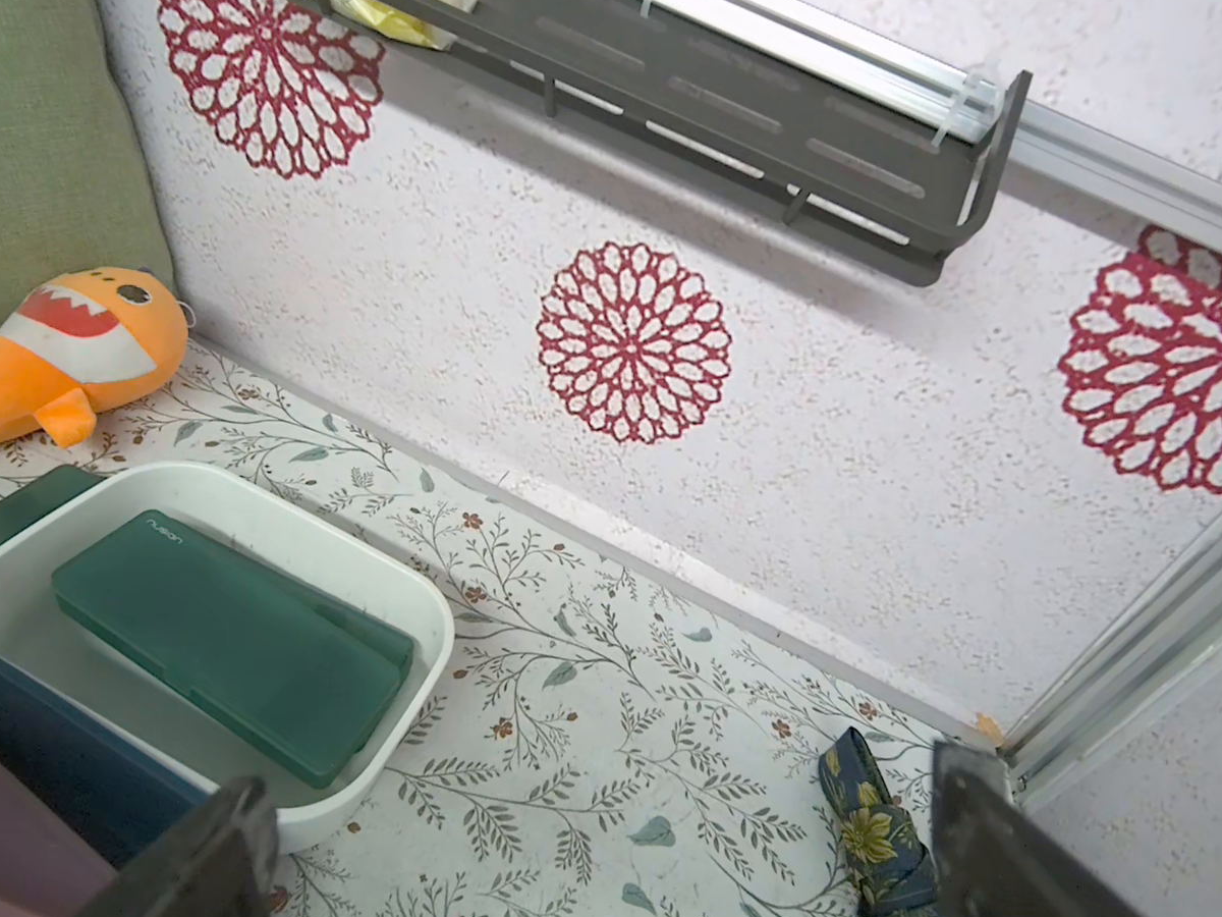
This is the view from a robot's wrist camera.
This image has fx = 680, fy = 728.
Assuming x increases rightward, does the blue floral cloth strip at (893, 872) have a larger x-coordinate than the image's centre pixel?
yes
Which direction, right or left, would a camera pan that heads toward the blue floral cloth strip?
right
